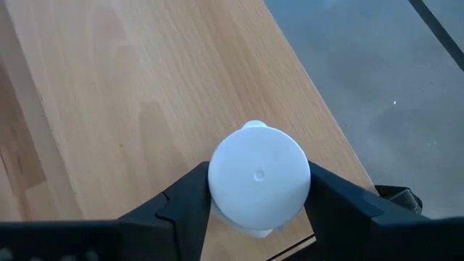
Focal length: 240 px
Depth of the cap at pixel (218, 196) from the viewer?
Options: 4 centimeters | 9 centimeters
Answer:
9 centimeters
